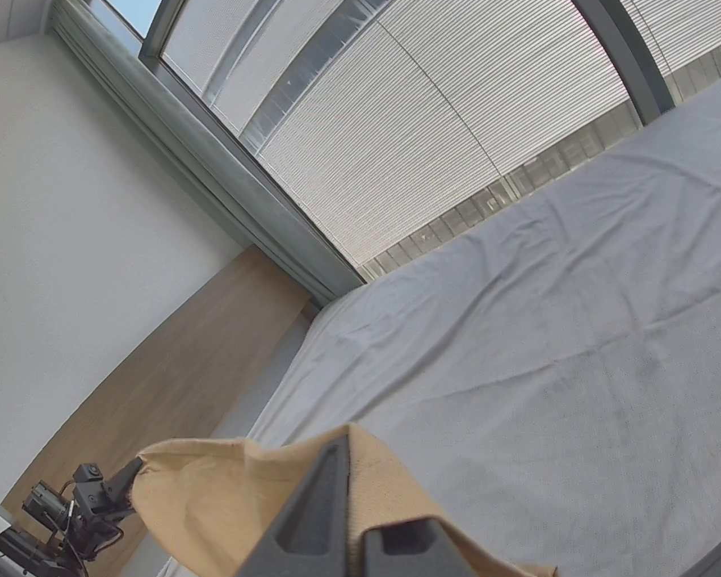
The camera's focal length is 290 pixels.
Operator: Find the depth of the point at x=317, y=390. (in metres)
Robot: 0.856m
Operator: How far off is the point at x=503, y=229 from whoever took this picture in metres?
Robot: 0.805m
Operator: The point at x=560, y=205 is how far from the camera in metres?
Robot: 0.673m
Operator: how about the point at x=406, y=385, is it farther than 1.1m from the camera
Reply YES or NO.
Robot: NO
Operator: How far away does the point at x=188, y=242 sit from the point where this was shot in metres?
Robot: 1.215m
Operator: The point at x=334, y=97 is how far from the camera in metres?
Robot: 1.014m
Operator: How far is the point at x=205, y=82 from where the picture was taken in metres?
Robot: 1.120m
